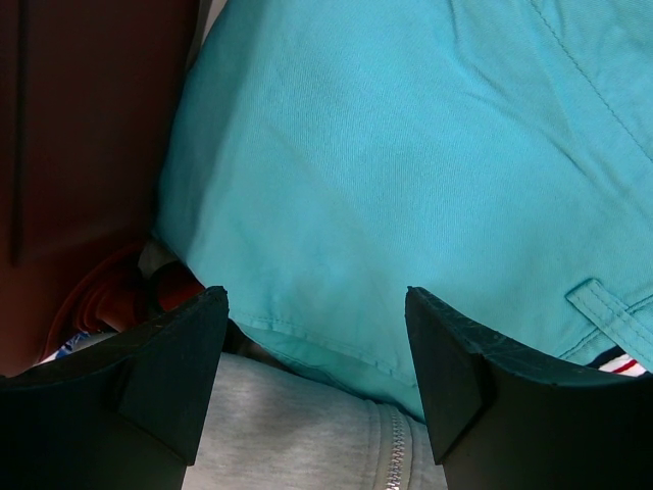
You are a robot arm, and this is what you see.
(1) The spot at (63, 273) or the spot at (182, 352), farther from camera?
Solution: I'd go with the spot at (63, 273).
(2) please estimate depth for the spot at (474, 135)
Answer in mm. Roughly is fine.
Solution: Its depth is about 147 mm.
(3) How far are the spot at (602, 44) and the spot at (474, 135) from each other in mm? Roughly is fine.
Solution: That's roughly 46 mm.
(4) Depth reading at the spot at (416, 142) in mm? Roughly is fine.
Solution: I'd say 153 mm.
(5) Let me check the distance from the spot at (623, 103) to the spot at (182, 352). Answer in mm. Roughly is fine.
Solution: 160 mm or so.
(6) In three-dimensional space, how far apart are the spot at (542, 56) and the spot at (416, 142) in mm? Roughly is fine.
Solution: It's about 49 mm.
